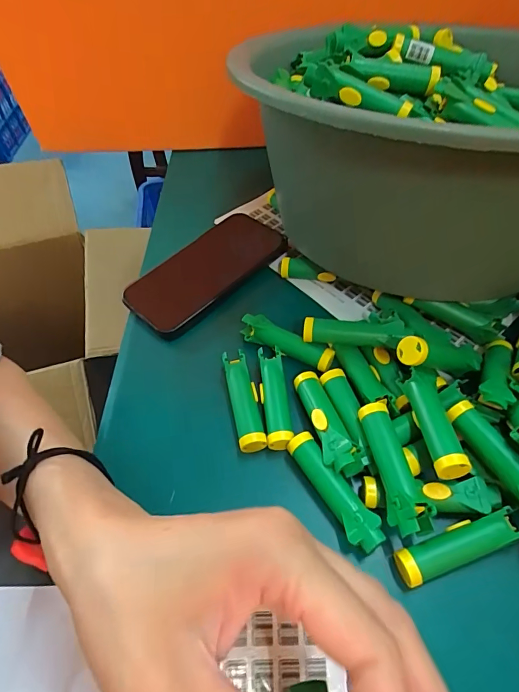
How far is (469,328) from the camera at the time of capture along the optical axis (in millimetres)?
325

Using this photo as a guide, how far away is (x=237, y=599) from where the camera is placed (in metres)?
0.126

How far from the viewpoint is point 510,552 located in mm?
252

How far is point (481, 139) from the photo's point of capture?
7.54 inches

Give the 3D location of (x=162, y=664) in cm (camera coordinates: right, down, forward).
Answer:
(-2.7, 8.9, 11.3)

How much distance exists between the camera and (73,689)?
0.222m

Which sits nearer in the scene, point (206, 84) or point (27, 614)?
point (27, 614)

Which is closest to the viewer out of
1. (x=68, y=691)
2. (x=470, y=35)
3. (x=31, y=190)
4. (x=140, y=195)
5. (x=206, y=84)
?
(x=68, y=691)

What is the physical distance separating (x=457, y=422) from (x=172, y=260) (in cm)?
29.0

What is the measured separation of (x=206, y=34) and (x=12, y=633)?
34.8cm

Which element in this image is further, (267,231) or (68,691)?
(267,231)

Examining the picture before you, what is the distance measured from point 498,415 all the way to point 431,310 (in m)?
0.098

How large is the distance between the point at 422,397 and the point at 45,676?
0.278 metres

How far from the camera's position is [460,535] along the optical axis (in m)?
0.239

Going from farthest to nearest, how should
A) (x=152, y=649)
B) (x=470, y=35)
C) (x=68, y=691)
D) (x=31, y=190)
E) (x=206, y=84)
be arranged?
(x=31, y=190) → (x=470, y=35) → (x=206, y=84) → (x=68, y=691) → (x=152, y=649)

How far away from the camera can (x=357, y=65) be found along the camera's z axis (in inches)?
12.08

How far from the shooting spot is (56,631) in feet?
0.780

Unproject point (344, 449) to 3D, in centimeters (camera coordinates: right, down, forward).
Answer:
(5.4, 6.6, 26.0)

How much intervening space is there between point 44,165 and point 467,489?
0.953 meters

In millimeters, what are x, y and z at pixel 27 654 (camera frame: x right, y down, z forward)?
(-132, 175, 231)

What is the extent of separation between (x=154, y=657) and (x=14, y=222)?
3.223ft

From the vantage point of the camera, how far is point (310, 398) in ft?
1.009

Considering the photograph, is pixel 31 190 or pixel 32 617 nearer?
pixel 32 617
